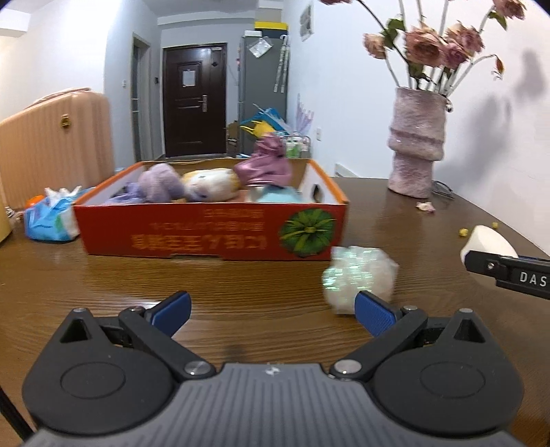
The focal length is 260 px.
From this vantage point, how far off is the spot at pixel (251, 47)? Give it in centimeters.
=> 237.4 cm
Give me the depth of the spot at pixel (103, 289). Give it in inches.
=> 8.8 in
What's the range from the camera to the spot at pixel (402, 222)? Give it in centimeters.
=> 39.3 cm
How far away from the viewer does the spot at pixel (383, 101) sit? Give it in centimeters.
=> 92.9 cm
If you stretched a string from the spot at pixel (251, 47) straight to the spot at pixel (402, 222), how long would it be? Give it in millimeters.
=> 2880 mm
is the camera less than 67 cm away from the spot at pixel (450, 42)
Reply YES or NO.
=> YES
